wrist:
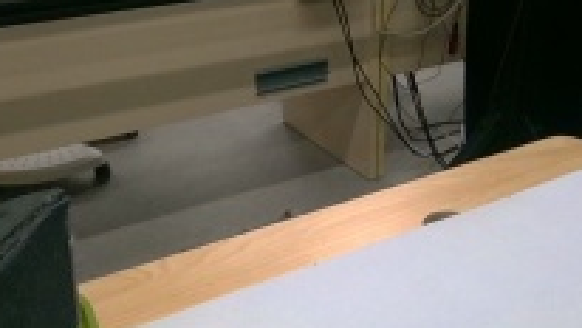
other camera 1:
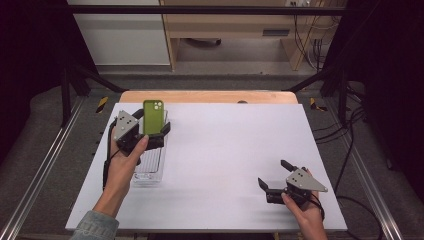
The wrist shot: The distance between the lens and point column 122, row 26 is 1.37 m.
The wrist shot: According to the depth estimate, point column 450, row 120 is 2.01 m from the camera.
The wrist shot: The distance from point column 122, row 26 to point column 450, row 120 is 1.12 m.
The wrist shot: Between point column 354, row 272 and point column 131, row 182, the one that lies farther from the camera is point column 131, row 182.
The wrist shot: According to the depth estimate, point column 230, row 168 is 2.02 m from the camera.
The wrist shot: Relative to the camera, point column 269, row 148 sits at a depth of 2.14 m.
